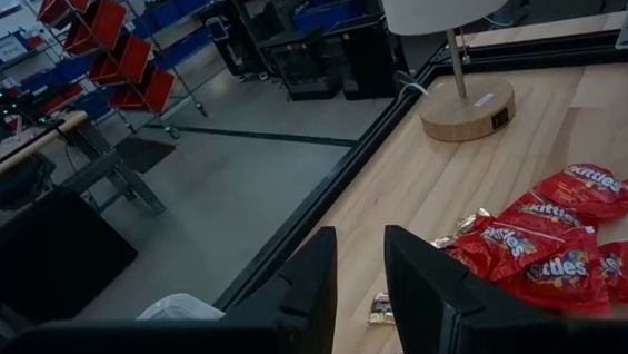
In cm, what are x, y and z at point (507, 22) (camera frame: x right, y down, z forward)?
(133.3, -106.0, 243.7)

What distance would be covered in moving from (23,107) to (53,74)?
2.176 metres

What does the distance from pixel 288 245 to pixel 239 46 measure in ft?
12.993

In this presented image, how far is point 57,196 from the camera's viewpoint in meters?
2.016

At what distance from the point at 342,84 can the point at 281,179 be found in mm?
1041

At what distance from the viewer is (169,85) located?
3640 millimetres

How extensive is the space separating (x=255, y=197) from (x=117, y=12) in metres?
2.291

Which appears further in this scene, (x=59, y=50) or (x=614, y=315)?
(x=59, y=50)

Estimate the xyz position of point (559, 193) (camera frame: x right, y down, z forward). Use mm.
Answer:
(258, 17, 368)

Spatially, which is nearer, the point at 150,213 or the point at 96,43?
the point at 150,213

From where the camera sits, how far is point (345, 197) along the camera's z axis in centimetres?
53.6

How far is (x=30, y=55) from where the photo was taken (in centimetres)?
424.9

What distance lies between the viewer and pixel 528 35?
676mm

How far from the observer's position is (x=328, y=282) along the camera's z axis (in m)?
0.074

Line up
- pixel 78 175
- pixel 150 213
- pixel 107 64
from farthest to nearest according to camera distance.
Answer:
pixel 107 64
pixel 150 213
pixel 78 175

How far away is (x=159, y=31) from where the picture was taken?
15.072 feet

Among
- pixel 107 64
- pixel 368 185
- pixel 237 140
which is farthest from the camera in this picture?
pixel 107 64

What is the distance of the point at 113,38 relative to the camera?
10.601 ft

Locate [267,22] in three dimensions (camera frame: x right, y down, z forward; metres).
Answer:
(-0.468, -1.545, 3.629)

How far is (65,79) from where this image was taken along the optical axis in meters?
4.141

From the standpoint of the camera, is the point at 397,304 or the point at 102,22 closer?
the point at 397,304

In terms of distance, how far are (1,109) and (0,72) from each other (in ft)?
8.124

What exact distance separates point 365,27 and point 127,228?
7.281ft
